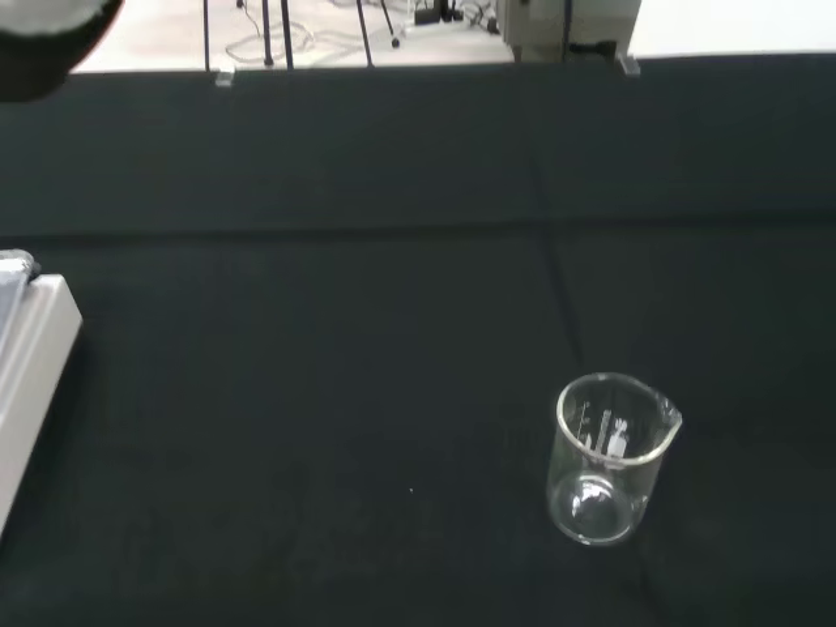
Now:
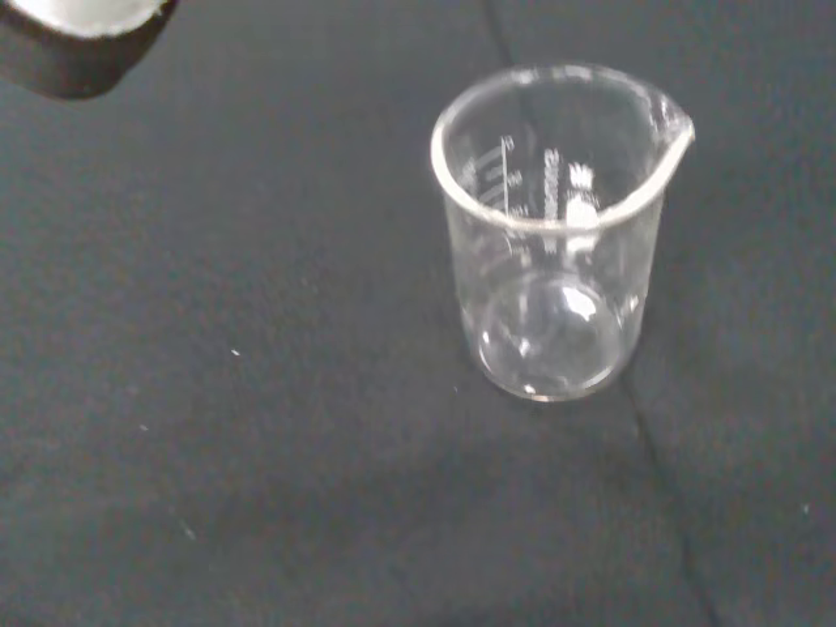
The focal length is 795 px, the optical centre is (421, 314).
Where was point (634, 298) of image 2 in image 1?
[644, 496]
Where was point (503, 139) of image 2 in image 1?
[585, 402]
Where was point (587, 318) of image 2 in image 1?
[615, 502]
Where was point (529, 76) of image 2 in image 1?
[604, 376]
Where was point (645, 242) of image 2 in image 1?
[653, 471]
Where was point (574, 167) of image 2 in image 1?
[618, 419]
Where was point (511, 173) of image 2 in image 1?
[585, 418]
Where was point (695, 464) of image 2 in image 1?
[666, 588]
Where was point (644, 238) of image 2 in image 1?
[652, 469]
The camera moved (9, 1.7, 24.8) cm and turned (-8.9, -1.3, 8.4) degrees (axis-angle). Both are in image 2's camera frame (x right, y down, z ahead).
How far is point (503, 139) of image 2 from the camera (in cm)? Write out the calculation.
Same point in image 1: (585, 402)
Lens distortion: small
Corrected for the turn = (585, 402) rotated by (8.9, 1.3, -8.4) degrees = (605, 252)
Disparity in y = 252 - 139 = 113 px
Pixels from centre = 252 - 314 = -62 px
Depth = (focal length × move down - pixels from centre × move ahead) / disparity = (795 × 1.7 - (-62) × 24.8) / 113 = (1351.5 - (-1537.6)) / 113 = 2889.1 / 113 = 25.6 cm
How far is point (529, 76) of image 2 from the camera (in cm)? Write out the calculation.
Same point in image 1: (604, 376)
Lens distortion: small
Corrected for the turn = (604, 376) rotated by (8.9, 1.3, -8.4) degrees = (622, 224)
Disparity in y = 224 - 76 = 148 px
Pixels from centre = 224 - 314 = -90 px
Depth = (focal length × move down - pixels from centre × move ahead) / disparity = (795 × 1.7 - (-90) × 24.8) / 148 = (1351.5 - (-2232)) / 148 = 3583.5 / 148 = 24.2 cm
